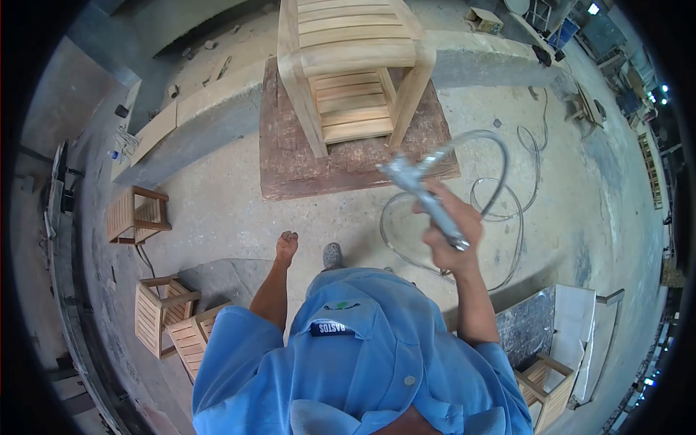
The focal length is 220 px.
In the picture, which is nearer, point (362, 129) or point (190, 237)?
point (362, 129)

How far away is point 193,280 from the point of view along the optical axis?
1347 mm

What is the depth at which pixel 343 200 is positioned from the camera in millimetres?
1384

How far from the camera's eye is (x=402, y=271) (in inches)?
54.52

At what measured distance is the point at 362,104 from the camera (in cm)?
63.9

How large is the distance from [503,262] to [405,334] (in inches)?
58.31

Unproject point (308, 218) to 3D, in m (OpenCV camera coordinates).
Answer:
(-0.270, -0.013, 1.392)

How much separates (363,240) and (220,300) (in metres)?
1.138

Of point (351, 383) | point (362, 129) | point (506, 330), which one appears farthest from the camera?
point (506, 330)

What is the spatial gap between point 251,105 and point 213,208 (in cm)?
78.2

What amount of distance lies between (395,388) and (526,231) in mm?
1752

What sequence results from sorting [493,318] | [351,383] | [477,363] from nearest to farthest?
[351,383]
[477,363]
[493,318]

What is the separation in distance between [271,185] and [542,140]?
2277 millimetres

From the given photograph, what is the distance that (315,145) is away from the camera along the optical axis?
0.648 metres

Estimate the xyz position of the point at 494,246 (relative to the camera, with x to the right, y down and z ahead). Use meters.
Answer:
(1.007, 0.180, 1.323)

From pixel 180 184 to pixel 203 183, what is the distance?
10.21 inches

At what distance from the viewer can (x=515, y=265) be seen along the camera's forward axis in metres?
1.296

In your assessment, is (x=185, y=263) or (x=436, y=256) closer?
(x=436, y=256)

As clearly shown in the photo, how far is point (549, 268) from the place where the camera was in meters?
1.274

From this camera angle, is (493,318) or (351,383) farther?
(493,318)

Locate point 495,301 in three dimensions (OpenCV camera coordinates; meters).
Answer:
(1.056, 0.592, 1.309)

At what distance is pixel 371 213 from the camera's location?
1.361 m

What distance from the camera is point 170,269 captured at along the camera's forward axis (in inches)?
54.16
